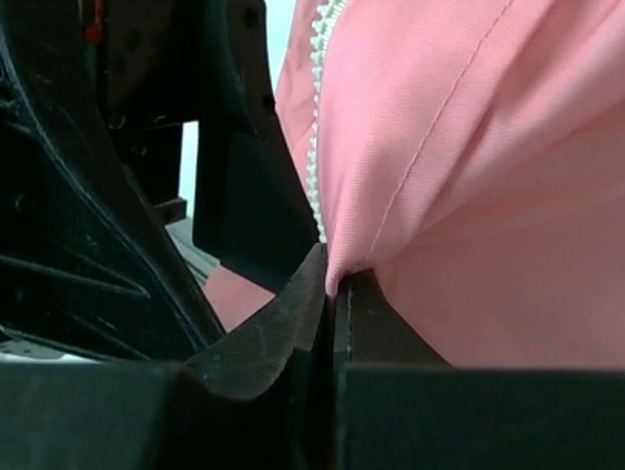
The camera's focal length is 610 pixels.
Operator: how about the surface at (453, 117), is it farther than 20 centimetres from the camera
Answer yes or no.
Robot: no
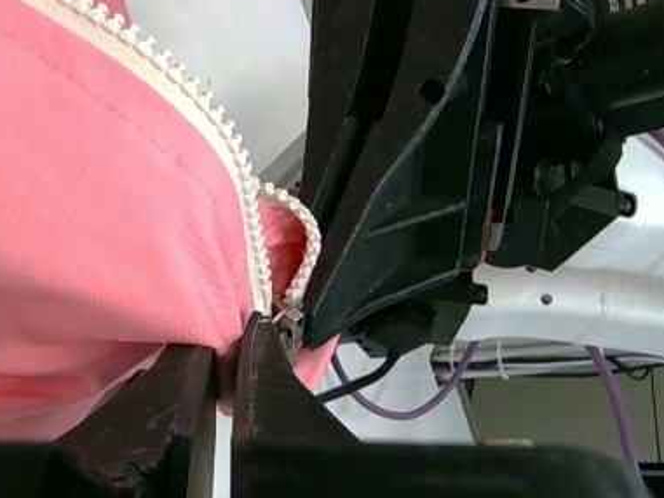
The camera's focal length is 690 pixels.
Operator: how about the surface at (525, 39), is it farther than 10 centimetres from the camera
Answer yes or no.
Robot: yes
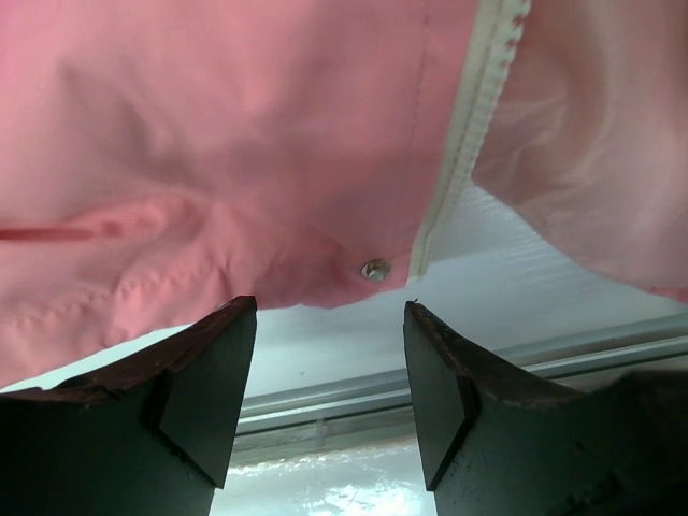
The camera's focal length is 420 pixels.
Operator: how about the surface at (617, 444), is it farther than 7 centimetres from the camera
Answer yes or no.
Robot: no
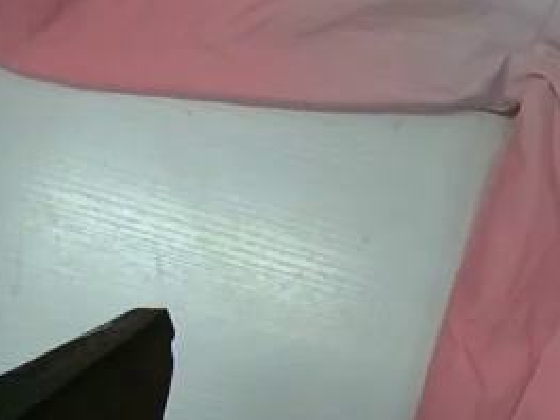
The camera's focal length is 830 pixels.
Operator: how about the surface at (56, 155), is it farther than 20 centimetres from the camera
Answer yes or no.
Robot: yes
